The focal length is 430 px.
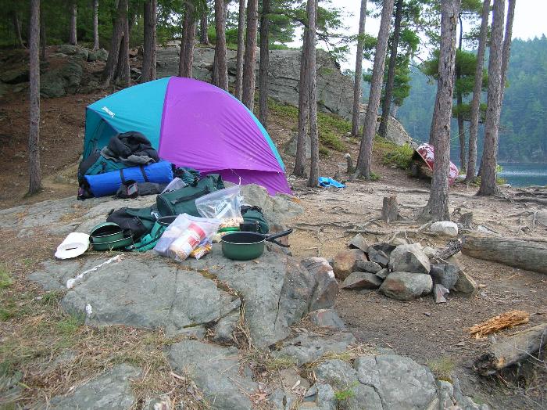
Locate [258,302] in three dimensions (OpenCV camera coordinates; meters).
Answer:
(-0.12, 0.76, 3.37)

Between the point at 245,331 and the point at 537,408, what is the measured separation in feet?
6.68

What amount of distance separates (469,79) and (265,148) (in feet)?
49.0

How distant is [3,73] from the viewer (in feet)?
55.8

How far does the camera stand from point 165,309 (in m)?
3.21

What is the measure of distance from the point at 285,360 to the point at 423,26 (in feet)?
57.3

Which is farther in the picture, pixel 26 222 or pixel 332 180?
pixel 332 180

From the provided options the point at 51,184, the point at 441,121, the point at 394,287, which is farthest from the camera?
the point at 51,184

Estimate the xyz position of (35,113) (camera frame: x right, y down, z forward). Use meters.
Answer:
(-5.09, -1.96, 9.21)

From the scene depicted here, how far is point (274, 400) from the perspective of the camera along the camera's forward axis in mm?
2629

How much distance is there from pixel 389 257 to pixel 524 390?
220 centimetres

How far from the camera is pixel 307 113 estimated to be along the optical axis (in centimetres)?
1129

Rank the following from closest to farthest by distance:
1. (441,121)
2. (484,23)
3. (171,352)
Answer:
(171,352)
(441,121)
(484,23)

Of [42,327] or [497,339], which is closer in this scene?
[42,327]

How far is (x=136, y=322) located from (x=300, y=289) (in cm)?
136

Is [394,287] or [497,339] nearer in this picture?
[497,339]

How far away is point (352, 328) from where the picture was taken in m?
3.85

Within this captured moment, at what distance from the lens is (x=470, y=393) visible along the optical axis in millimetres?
2967

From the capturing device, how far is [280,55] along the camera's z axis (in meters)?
22.6

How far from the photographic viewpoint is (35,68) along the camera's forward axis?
9.02 meters

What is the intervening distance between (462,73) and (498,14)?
11408 mm

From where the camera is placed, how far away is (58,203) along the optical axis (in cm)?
680

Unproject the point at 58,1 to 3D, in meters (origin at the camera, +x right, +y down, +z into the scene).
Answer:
(-7.20, -6.78, 14.40)
